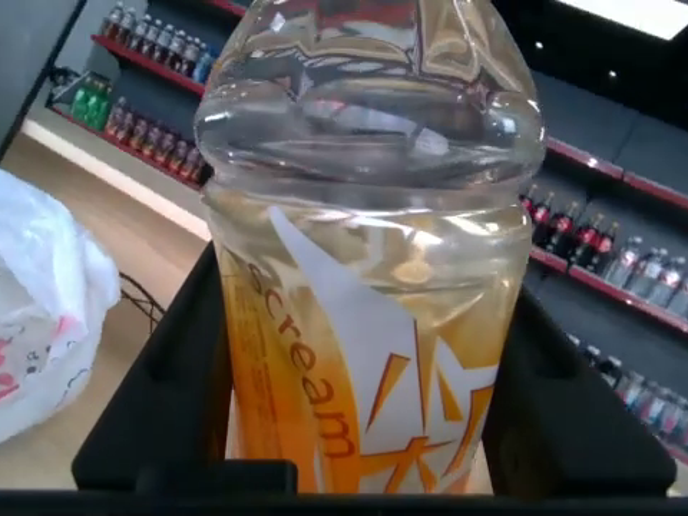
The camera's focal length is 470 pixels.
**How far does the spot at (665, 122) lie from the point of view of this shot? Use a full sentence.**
As far as I can tell, the spot at (665, 122) is 1.95 metres from the camera.

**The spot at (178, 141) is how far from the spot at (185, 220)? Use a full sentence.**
The spot at (185, 220) and the spot at (178, 141) are 1.65 metres apart.

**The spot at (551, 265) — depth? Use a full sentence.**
Along the camera's viewing axis, the spot at (551, 265) is 1.84 metres out.

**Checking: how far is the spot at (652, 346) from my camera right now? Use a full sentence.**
In camera coordinates, the spot at (652, 346) has a depth of 1.79 metres.

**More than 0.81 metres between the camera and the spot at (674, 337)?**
yep

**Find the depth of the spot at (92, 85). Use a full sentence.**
From the viewpoint of this photo, the spot at (92, 85) is 2.04 metres away.

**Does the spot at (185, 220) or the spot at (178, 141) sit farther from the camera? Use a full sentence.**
Of the spot at (185, 220) and the spot at (178, 141), the one farther from the camera is the spot at (178, 141).

